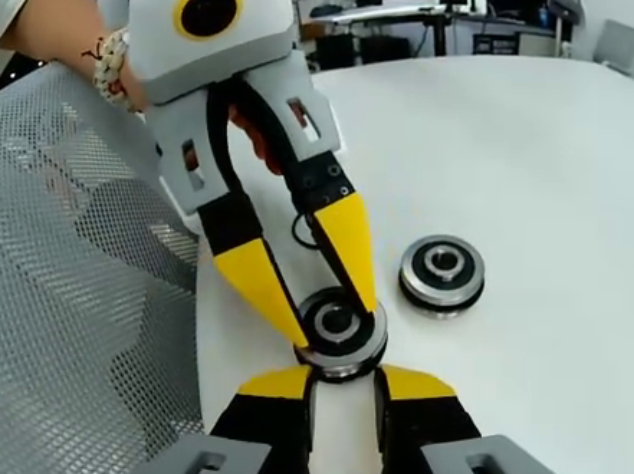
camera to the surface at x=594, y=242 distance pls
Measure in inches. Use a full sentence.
From where the picture was taken, the surface at x=594, y=242 is about 5.4 in away.
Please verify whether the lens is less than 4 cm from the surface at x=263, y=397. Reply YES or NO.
NO.
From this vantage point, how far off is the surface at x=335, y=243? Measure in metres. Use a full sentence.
Seen from the camera, the surface at x=335, y=243 lies at a depth of 0.118 m.
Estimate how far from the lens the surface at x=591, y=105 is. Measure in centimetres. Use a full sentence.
Along the camera's viewing axis, the surface at x=591, y=105 is 29.2 cm out.
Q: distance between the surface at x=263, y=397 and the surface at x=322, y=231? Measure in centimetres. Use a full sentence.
The distance separating the surface at x=263, y=397 and the surface at x=322, y=231 is roughly 6.6 cm.
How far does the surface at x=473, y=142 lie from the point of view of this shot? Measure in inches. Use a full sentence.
The depth of the surface at x=473, y=142 is 9.6 in.
